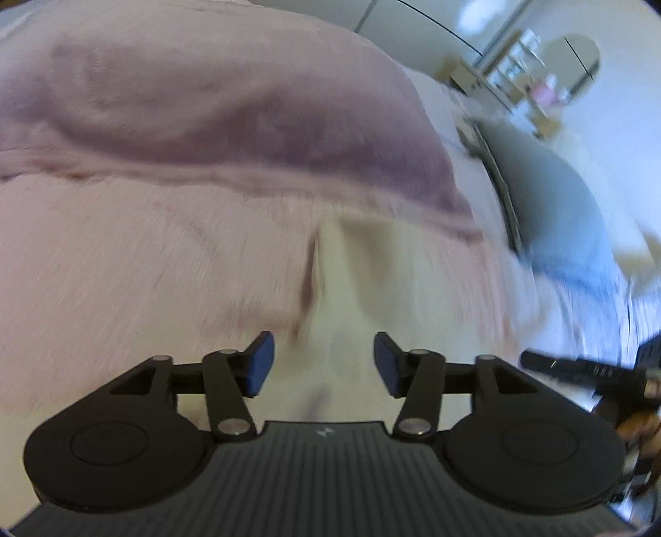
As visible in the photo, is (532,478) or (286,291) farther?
(286,291)

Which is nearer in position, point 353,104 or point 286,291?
point 286,291

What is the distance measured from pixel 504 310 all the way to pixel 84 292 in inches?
18.04

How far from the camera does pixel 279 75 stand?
0.805 ft

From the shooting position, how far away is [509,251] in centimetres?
44.4

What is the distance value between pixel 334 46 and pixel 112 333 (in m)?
0.394

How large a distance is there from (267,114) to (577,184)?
697mm

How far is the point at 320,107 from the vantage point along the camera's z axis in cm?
27.0

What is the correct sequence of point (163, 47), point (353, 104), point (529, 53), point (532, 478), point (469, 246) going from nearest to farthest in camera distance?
point (532, 478)
point (163, 47)
point (353, 104)
point (469, 246)
point (529, 53)

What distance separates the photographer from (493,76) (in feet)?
4.422

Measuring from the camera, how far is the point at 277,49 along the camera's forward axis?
0.258 metres

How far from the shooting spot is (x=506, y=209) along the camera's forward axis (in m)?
0.504

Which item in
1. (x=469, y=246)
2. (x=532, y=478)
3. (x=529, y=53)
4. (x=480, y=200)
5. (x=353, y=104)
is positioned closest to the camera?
(x=532, y=478)

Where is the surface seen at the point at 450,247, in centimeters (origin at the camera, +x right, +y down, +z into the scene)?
(15.6, -2.4, 37.1)

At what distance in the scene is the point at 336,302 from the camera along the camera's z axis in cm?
24.5

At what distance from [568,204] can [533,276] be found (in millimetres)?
196

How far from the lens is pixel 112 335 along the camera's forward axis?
0.527ft

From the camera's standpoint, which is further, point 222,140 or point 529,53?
point 529,53

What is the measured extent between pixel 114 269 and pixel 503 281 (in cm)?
46.2

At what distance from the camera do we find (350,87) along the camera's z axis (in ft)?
0.941

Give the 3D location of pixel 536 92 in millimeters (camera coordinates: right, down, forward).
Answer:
(1067, -885, 1115)

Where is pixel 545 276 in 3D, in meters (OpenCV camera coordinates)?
(0.407, 0.019, 0.473)

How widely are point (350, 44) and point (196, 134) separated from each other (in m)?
0.271
